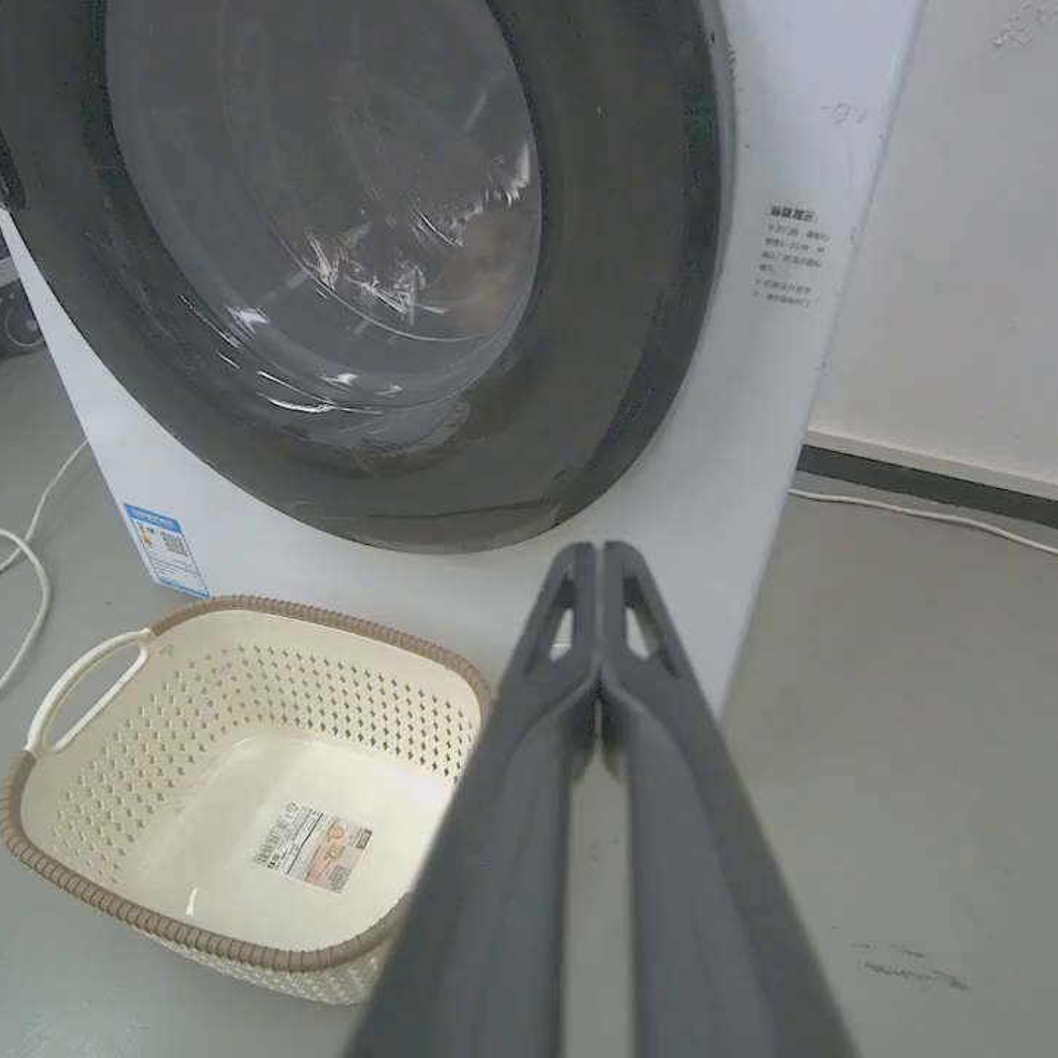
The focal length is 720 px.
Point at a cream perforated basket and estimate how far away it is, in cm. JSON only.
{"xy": [228, 805], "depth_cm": 60.9}
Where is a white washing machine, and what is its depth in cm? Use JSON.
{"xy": [431, 237], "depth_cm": 45.2}
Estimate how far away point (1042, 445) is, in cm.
88.9
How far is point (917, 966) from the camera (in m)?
0.540
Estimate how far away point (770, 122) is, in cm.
32.1
